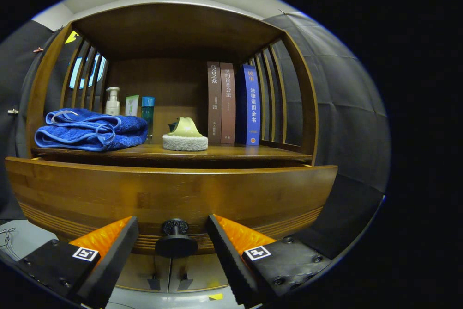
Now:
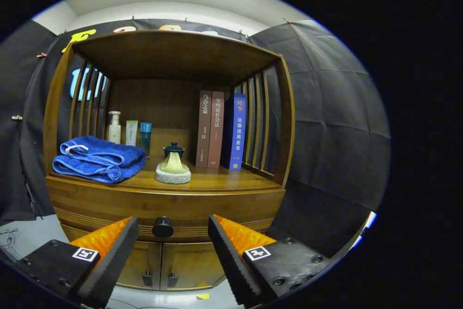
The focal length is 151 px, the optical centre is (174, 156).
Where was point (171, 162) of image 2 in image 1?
[182, 125]
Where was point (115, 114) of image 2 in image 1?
[113, 89]
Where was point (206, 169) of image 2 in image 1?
[219, 144]
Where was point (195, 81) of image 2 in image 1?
[199, 59]
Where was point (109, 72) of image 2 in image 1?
[107, 52]
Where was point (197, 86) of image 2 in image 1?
[202, 63]
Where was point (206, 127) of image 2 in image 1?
[217, 97]
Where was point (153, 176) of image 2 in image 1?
[158, 146]
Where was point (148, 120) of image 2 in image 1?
[151, 95]
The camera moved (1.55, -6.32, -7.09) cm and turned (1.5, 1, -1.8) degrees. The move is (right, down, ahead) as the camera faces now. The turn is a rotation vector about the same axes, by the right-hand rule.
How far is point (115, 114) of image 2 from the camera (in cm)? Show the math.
Match in image 1: (113, 89)
Lens distortion: too large to triangulate
Depth ≈ 46.6 cm
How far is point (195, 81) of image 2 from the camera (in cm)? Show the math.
Match in image 1: (199, 59)
Lens distortion: too large to triangulate
Depth ≈ 54.8 cm
